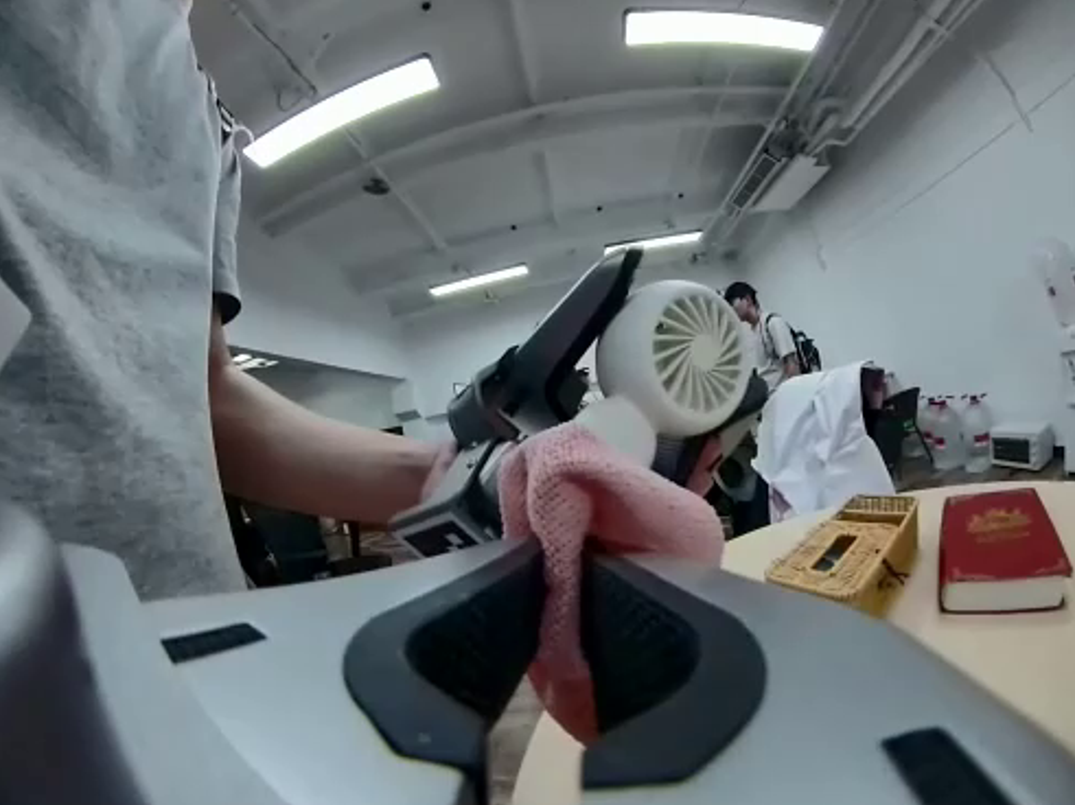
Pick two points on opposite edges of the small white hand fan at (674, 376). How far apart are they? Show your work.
True size ≈ 6.7 cm
Endpoints: (607, 329), (730, 416)
Apparent size = √((730 - 607)² + (416 - 329)²) = 151 px
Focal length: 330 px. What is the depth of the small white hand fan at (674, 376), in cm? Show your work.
Distance from the camera = focal length × true size / apparent size = 330 × 6.7 / 151 = 14.6 cm
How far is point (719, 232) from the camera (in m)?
4.195
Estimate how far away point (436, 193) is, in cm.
297.9
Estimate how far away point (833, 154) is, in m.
2.470
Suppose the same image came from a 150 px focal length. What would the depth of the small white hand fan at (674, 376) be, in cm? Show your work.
Distance from the camera = focal length × true size / apparent size = 150 × 6.7 / 151 = 6.7 cm
